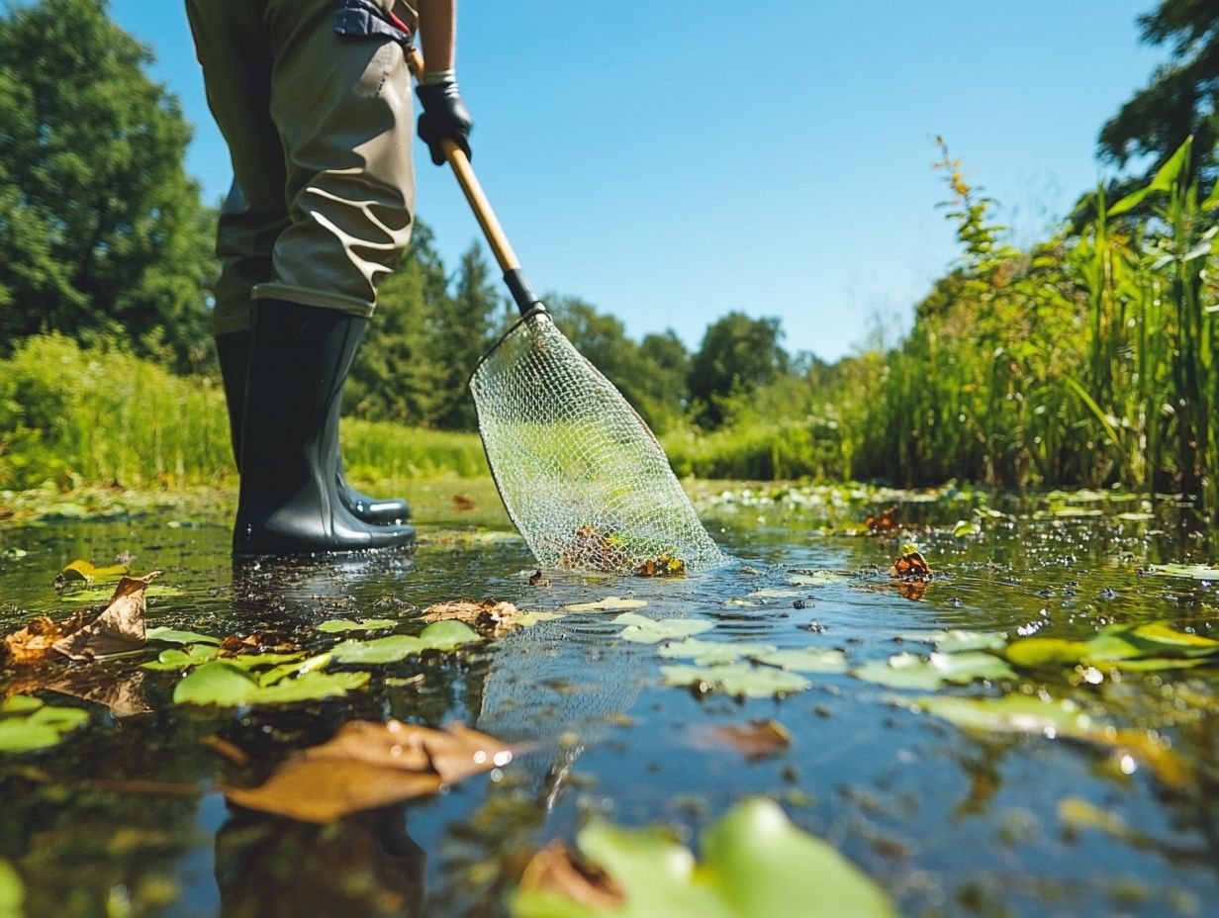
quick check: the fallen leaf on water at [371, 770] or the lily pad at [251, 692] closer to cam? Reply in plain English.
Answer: In the depth comparison of the fallen leaf on water at [371, 770] and the lily pad at [251, 692], the closer one is the fallen leaf on water.
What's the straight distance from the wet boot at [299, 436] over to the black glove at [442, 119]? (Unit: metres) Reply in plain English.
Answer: Going straight from the wet boot at [299, 436] to the black glove at [442, 119] covers 0.53 metres.
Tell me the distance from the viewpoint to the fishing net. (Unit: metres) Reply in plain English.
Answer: The fishing net lies at roughly 1.31 metres from the camera.
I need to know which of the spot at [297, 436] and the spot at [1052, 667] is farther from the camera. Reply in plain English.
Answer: As for the spot at [297, 436] and the spot at [1052, 667], the farther away is the spot at [297, 436].
